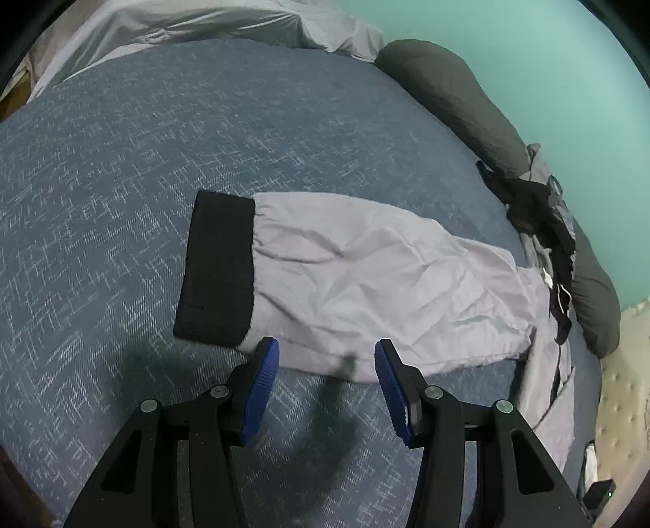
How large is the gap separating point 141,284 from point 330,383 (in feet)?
0.46

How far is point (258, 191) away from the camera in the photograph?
190 millimetres

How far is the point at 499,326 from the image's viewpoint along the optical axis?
0.27m

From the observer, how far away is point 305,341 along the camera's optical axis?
0.503 ft

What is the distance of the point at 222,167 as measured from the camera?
0.598 ft

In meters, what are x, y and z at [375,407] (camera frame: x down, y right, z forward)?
(0.100, 0.038, 0.169)

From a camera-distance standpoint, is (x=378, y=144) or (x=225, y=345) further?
(x=378, y=144)

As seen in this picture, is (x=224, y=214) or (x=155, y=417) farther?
(x=224, y=214)

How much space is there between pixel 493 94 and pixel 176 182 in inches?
43.74

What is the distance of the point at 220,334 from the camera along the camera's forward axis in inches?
5.20

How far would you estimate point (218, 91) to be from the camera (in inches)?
8.57

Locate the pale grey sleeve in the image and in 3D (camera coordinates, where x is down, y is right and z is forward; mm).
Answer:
[386, 284], at (6, 47, 192)

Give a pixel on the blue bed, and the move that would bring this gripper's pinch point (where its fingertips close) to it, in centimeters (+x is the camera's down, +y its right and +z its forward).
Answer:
(163, 143), offset (-15.2, -14.2, 3.1)

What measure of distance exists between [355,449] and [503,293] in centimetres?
31.2

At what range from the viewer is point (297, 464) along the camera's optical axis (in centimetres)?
12.4

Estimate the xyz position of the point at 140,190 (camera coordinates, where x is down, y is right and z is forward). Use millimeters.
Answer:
(-64, -138, 141)

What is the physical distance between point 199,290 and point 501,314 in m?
0.36

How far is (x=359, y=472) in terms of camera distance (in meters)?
0.14

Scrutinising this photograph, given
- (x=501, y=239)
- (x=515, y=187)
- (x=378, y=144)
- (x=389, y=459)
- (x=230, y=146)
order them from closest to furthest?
(x=389, y=459), (x=230, y=146), (x=378, y=144), (x=501, y=239), (x=515, y=187)
